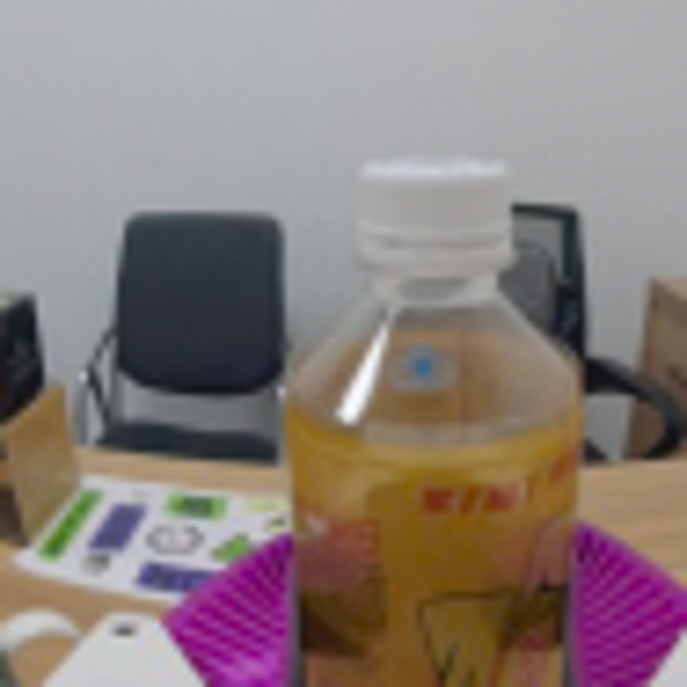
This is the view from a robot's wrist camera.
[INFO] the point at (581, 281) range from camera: 1.14 metres.
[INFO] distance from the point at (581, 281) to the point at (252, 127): 0.81 metres.
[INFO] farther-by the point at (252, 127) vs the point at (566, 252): 0.23 metres.
